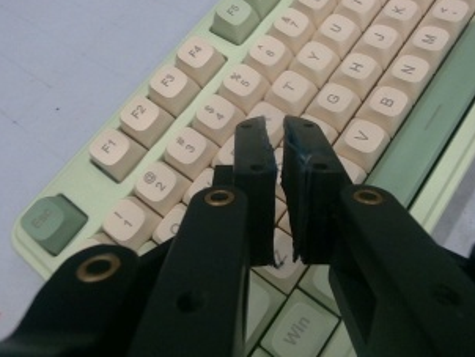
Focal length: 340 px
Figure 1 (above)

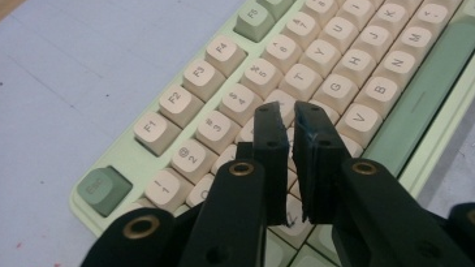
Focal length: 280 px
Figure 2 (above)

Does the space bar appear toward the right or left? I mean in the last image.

Right.

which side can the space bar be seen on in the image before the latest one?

Right.

